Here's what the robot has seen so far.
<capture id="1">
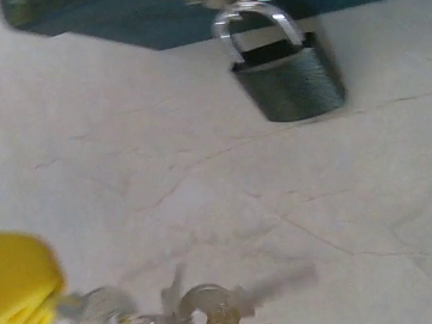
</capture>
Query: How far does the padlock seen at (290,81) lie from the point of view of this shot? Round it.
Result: 6 inches.
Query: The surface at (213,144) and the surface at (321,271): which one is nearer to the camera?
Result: The surface at (321,271).
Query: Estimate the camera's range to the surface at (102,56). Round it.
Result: 10 inches.
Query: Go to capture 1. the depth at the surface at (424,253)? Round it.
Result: 6 inches.
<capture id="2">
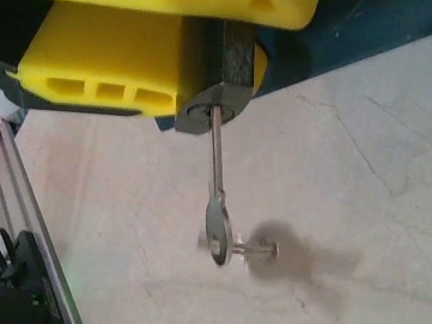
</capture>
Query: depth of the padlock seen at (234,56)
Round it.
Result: 4 inches.
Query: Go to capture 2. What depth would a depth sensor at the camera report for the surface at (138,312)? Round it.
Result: 12 inches.
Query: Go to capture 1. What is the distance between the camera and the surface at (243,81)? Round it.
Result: 7 inches.
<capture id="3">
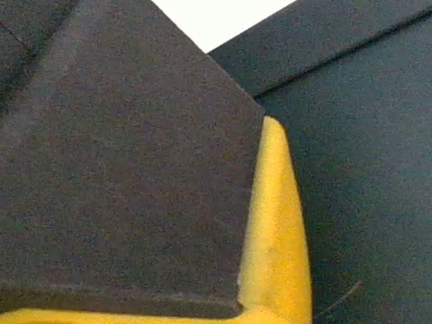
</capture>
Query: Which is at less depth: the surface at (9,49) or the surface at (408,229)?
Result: The surface at (9,49).
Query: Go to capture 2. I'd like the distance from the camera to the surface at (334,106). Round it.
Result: 10 inches.
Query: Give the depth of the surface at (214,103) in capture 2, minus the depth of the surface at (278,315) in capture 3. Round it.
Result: 2 inches.
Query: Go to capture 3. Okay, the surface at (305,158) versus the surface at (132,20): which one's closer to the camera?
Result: The surface at (132,20).
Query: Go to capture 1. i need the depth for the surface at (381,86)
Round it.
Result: 6 inches.
